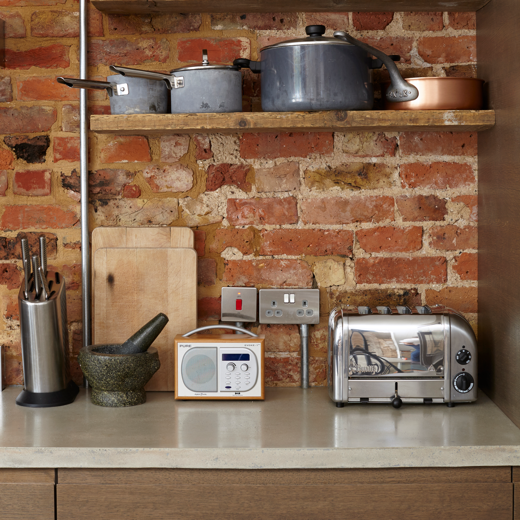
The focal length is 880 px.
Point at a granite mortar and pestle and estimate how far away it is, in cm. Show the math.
Pixel: (123, 366)
Edges: (91, 398), (167, 322)
Span in the image = √((167 - 91)² + (398 - 322)²) = 107 px
True span ≈ 24.7 cm
Distance = focal length × true span / span in the image = 880 × 24.7 / 107 = 203.1 cm
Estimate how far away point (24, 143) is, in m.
2.17
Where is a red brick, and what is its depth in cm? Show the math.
Pixel: (285, 144)
Edges: (240, 146), (332, 142)
Span in the image = √((332 - 240)² + (146 - 142)²) = 92 px
True span ≈ 22.8 cm
Distance = focal length × true span / span in the image = 880 × 22.8 / 92 = 218.1 cm
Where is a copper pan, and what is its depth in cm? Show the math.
Pixel: (440, 94)
Edges: (384, 100), (481, 92)
Span in the image = √((481 - 384)² + (100 - 92)²) = 97 px
True span ≈ 21.9 cm
Distance = focal length × true span / span in the image = 880 × 21.9 / 97 = 198.7 cm
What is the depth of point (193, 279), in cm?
214.5
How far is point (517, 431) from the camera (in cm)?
185.2
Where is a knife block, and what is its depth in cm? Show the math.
Pixel: (45, 346)
Edges: (46, 407), (47, 272)
Span in the image = √((47 - 46)² + (407 - 272)²) = 135 px
True span ≈ 31.1 cm
Distance = focal length × true span / span in the image = 880 × 31.1 / 135 = 202.7 cm
